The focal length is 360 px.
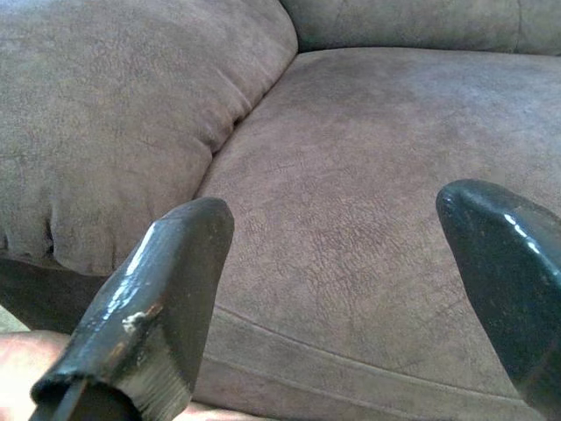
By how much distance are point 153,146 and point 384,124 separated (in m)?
0.207

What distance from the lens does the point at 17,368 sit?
306mm

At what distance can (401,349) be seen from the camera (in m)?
0.229

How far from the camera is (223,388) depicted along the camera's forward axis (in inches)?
10.94

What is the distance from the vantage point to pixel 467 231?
8.3 cm

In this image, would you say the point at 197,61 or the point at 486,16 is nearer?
the point at 197,61

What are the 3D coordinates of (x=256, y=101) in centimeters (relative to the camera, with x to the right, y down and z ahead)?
(-2.9, -11.7, 40.4)

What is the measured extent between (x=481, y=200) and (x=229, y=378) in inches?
9.80

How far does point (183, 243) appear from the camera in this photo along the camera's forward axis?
66mm

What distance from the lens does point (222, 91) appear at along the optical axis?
1.105ft

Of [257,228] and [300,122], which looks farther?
[300,122]

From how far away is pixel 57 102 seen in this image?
209mm

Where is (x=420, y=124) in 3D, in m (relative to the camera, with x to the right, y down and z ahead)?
(0.127, -0.072, 0.323)

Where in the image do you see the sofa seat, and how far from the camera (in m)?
(368, 175), 0.283 m

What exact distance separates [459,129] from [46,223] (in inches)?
12.75

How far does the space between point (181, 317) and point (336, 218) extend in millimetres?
207

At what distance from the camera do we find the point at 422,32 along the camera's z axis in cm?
53.5

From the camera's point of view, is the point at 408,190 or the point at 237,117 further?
the point at 237,117
